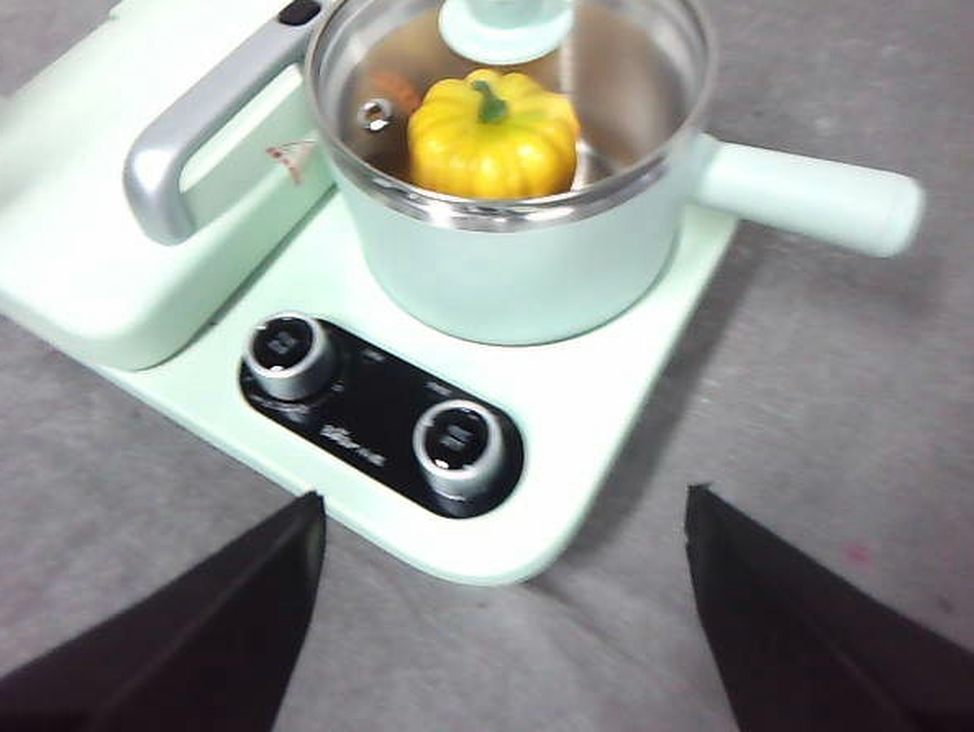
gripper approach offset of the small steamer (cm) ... 16.1
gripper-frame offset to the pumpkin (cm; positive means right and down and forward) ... -0.4, -3.8, +22.7
